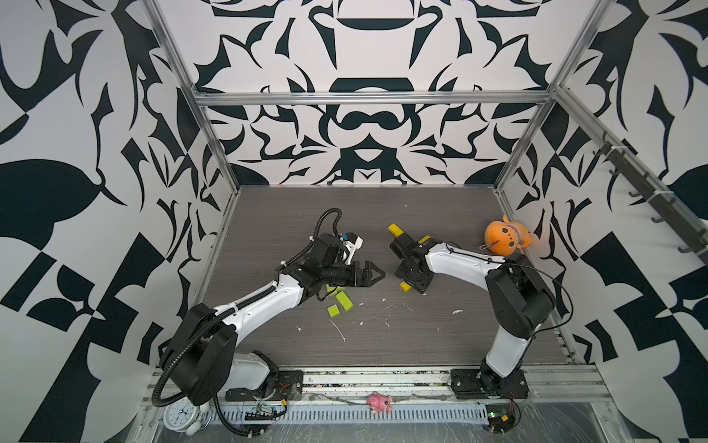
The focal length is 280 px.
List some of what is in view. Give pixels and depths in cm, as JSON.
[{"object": "green block", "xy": [342, 297], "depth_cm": 90.2}, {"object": "small green cube", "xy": [333, 309], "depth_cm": 88.0}]
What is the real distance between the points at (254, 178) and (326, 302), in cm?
65.2
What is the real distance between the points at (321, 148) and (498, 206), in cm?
79.0
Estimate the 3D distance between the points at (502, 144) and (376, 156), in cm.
50.2
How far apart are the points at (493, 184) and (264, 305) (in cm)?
114.3
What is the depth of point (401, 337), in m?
0.84
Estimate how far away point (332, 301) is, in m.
0.91
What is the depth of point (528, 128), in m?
1.03
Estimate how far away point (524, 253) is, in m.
1.08
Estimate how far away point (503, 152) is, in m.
1.14
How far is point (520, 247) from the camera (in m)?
1.03
